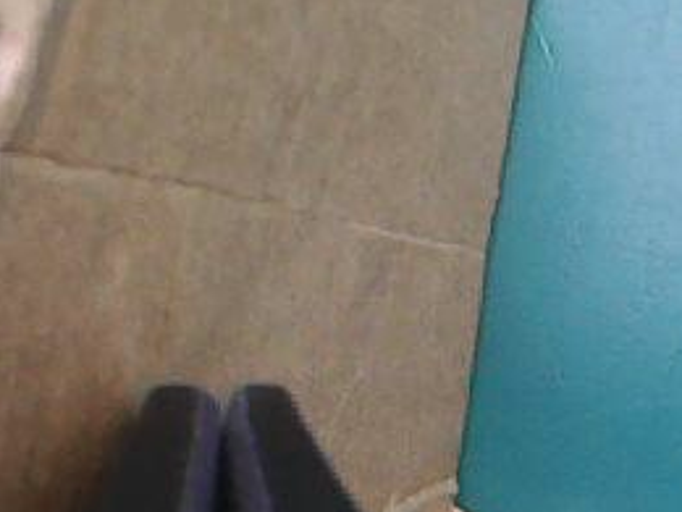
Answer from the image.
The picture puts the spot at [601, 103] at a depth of 25.7 centimeters.
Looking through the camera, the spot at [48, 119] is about 9.7 centimeters away.
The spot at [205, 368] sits 13.4 centimeters from the camera.
